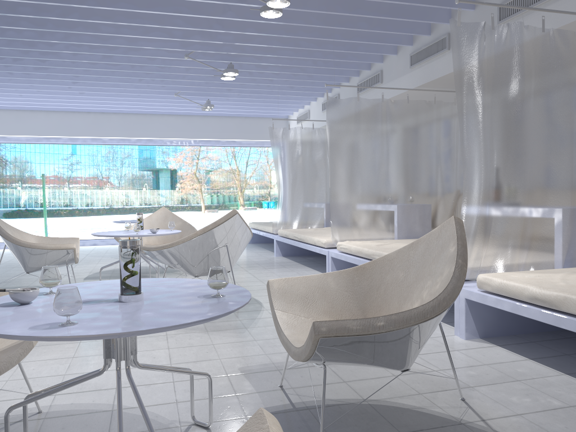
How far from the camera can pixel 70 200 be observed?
1067cm

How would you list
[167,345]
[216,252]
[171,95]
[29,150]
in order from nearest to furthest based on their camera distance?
[167,345] < [216,252] < [171,95] < [29,150]

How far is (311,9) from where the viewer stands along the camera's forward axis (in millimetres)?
4302

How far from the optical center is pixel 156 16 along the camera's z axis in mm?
4625

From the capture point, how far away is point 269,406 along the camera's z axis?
2010 mm

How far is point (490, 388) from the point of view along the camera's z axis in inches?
85.2

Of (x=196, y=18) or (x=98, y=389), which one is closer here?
(x=98, y=389)

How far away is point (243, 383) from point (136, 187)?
371 inches

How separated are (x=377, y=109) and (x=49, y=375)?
3946 millimetres

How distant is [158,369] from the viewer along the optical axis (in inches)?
64.5

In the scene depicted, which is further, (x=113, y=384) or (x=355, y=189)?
(x=355, y=189)

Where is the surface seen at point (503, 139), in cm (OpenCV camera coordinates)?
(130, -46, 301)

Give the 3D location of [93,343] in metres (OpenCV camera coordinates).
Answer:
(-1.14, 0.75, 2.93)

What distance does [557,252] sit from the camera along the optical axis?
3105 mm

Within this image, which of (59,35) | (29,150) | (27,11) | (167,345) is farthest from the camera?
(29,150)

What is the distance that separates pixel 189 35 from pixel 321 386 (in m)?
4.00

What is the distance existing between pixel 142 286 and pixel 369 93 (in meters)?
5.21

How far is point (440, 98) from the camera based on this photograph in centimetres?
592

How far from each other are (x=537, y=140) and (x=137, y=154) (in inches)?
368

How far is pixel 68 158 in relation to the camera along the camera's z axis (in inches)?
419

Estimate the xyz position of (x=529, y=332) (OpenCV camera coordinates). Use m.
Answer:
(1.46, 0.70, 3.02)

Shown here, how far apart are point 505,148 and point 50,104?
7863mm

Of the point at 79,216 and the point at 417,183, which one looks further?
the point at 79,216
